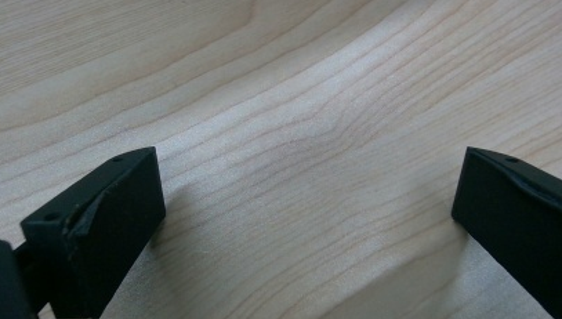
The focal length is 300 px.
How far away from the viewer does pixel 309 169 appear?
0.139 metres

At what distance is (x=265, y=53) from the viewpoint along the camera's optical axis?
165 mm

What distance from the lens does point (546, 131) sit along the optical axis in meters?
0.147

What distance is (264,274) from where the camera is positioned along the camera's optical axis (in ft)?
0.398

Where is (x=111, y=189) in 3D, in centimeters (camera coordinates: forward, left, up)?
(7.1, 4.0, -0.7)

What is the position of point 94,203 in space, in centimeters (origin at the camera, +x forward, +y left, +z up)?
(6.6, 4.1, -1.0)

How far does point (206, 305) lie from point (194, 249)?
0.022 m

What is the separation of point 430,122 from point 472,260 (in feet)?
0.216

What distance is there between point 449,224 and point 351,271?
4.9cm

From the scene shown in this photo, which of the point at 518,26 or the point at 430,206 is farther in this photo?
the point at 518,26

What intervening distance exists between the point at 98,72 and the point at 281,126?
103 mm

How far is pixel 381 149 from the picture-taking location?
14.3 centimetres

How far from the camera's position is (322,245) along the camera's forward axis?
0.126 metres

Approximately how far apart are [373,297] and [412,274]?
19 mm

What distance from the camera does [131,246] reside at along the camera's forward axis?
0.266ft

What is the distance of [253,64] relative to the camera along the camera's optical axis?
16.2 cm

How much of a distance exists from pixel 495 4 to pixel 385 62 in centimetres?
8.7

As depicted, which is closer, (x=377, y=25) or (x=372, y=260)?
(x=372, y=260)

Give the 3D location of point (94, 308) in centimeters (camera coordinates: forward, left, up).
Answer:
(6.6, 4.1, -3.3)

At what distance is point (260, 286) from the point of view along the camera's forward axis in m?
0.119
